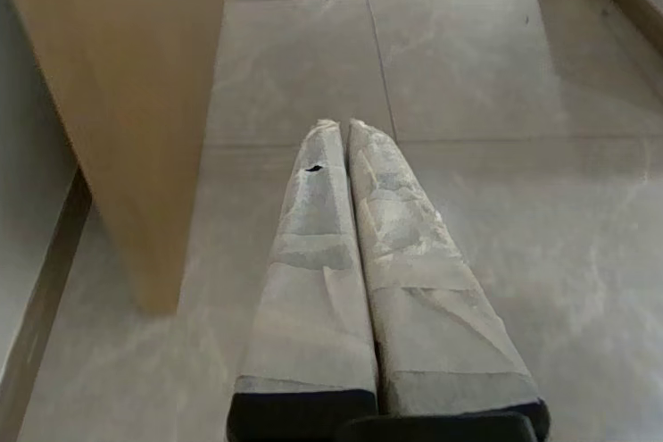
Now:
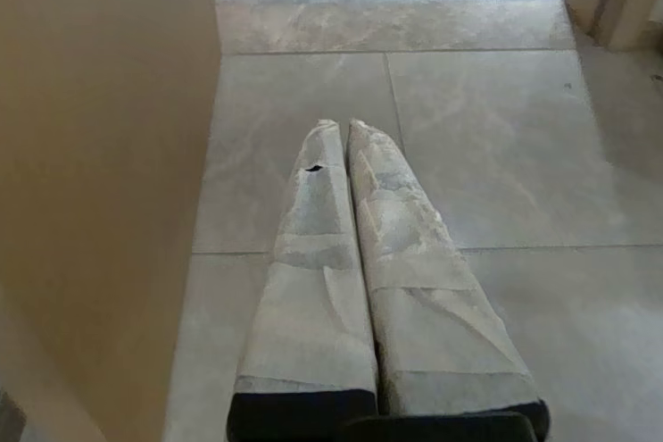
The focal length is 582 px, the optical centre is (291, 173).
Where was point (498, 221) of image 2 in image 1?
[460, 120]
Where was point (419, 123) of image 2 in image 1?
[396, 50]
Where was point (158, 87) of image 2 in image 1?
out of view
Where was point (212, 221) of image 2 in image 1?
[220, 122]
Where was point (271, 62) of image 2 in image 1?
[268, 5]
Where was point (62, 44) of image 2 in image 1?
out of view
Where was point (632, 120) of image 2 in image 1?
[579, 46]
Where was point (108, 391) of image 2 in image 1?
[149, 189]
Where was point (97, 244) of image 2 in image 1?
[141, 73]
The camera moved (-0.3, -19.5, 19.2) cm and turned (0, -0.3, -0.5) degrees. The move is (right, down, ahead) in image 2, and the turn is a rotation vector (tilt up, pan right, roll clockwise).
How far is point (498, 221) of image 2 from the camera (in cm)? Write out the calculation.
In image 1: (460, 120)
Lens distortion: small
Corrected for the turn = (460, 120) rotated by (0, 0.3, 0.5) degrees = (464, 121)
Shift in y = 121 − 221 = -100 px
Pixels from centre = 121 − 173 = -52 px
Depth = (focal length × move down − pixels from centre × move ahead) ÷ shift = (582 × (-19.5) − (-52) × 19.2) ÷ (-100) = (-11349 − (-998.4)) ÷ (-100) = -10350.6 ÷ (-100) = 103.5 cm
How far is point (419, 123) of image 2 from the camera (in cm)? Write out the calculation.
In image 1: (396, 50)
Lens distortion: small
Corrected for the turn = (396, 50) rotated by (0, 0.3, 0.5) degrees = (400, 51)
Shift in y = 51 − 123 = -72 px
Pixels from centre = 51 − 173 = -122 px
Depth = (focal length × move down − pixels from centre × move ahead) ÷ shift = (582 × (-19.5) − (-122) × 19.2) ÷ (-72) = (-11349 − (-2342.4)) ÷ (-72) = -9006.6 ÷ (-72) = 125.1 cm
